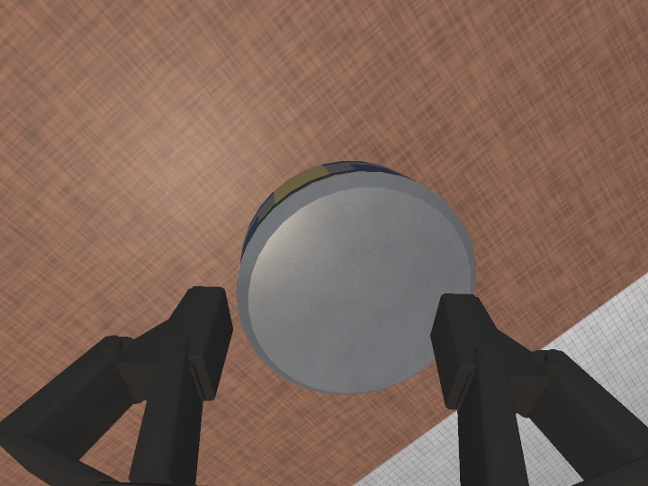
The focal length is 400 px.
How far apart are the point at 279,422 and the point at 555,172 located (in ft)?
0.55

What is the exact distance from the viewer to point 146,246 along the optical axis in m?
0.15

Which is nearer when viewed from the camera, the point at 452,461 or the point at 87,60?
the point at 87,60

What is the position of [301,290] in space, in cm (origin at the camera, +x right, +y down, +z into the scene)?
(-0.8, 1.6, 13.1)

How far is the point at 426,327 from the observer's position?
14.3cm

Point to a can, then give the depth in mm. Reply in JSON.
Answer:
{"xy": [350, 276], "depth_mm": 132}

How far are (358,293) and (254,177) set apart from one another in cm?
5.9

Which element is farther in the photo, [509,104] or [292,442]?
[292,442]

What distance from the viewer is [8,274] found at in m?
0.15

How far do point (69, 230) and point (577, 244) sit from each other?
0.21 m

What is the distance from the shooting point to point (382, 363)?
145mm

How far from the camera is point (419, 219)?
0.423 feet

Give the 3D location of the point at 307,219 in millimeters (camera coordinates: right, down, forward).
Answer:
(-5, -7, 124)

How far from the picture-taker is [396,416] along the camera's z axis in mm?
200

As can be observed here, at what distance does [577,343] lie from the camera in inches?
52.35

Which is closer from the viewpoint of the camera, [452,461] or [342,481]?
[342,481]

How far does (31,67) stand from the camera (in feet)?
0.43

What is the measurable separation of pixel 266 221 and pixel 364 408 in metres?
0.12
